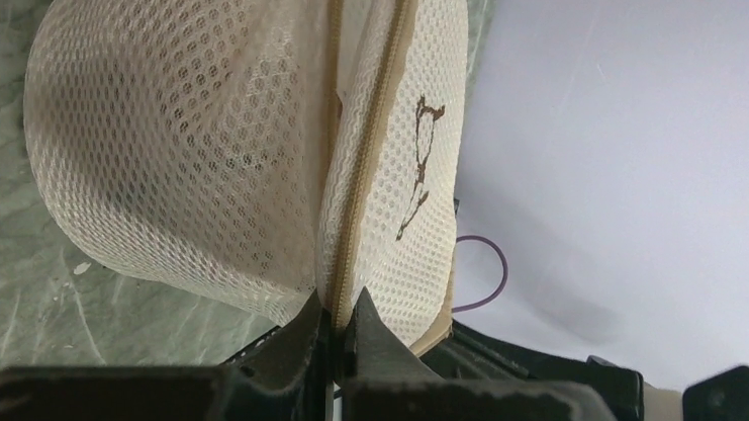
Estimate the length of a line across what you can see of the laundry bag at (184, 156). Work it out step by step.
Physical span ≈ 16.6 cm
Edge pixels: (28, 147), (455, 173)
Span in the image = √((455 − 28)² + (173 − 147)²) = 428 px
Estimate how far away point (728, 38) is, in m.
0.468
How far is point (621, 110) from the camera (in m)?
0.545
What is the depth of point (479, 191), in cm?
69.2
